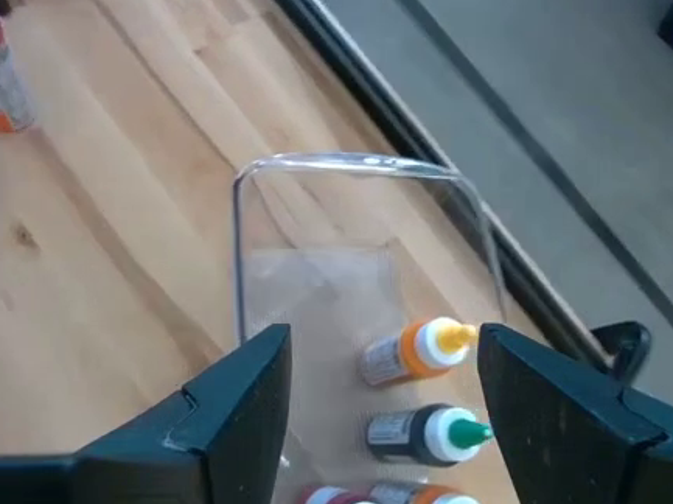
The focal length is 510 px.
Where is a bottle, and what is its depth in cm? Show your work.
Position in the image: (411, 355)
Edge pixels: (412, 326), (426, 377)
Span in the image = sqrt((426 - 412)**2 + (377 - 326)**2) = 53 px
Real span ~ 3.1 cm
Depth = focal length * real span / span in the image = 510 * 3.1 / 53 = 29.8 cm
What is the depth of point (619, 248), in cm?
170.1
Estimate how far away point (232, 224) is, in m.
0.371
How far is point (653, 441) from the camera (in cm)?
5.9
